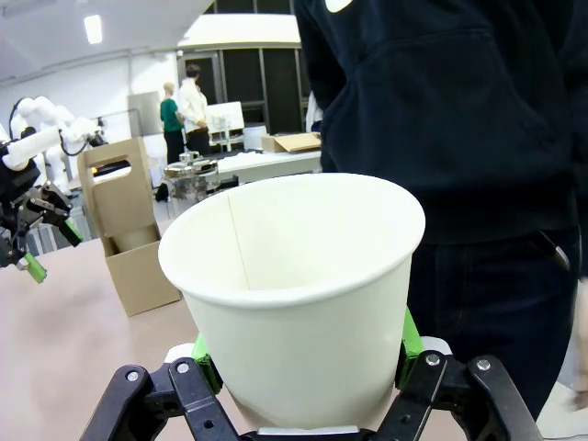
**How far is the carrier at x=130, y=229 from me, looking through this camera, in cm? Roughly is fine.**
47 cm.

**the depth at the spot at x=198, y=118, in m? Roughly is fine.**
3.81 m.

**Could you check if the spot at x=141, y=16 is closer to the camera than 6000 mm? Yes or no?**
Yes.

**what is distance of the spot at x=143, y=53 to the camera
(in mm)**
5077 mm.

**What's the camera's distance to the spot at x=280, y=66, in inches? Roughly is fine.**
245 in.

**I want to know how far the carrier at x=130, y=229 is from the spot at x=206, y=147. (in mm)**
3941 mm.

